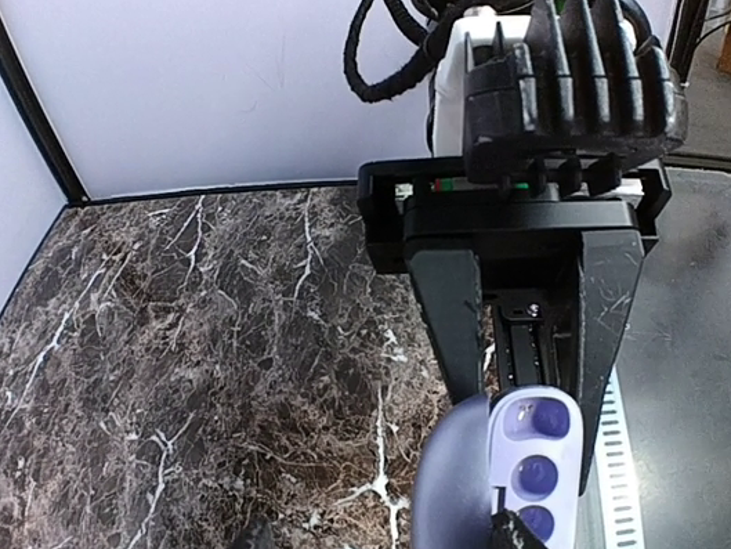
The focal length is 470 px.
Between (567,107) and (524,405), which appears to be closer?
(567,107)

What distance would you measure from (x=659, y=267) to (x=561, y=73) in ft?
1.885

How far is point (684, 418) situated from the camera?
38.9 cm

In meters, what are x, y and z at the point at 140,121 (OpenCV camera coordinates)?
(-0.370, -0.253, 0.693)

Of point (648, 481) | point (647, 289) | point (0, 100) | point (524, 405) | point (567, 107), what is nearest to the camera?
point (567, 107)

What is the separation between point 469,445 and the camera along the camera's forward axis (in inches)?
4.13

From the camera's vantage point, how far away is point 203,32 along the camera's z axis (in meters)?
0.577

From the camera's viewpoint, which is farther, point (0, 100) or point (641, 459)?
point (0, 100)

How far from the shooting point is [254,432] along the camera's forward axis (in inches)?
17.31

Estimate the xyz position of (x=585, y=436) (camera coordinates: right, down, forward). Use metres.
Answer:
(0.063, 0.046, 0.120)

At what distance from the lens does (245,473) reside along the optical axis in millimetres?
412

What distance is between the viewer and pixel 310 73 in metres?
0.618

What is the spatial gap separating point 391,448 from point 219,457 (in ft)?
0.554

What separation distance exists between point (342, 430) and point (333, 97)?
1.486ft

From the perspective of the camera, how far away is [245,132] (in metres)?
0.698

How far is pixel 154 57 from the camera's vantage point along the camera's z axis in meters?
0.607

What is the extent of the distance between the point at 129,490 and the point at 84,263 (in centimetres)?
37.3

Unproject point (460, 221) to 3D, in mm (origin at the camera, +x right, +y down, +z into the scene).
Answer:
(27, -15, 132)

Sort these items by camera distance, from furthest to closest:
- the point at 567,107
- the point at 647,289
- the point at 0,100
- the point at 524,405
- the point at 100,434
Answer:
the point at 0,100, the point at 647,289, the point at 100,434, the point at 524,405, the point at 567,107

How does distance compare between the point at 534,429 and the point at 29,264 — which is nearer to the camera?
the point at 534,429

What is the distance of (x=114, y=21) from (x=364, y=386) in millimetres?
614

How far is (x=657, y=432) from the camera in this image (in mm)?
386

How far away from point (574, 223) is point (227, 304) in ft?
1.585
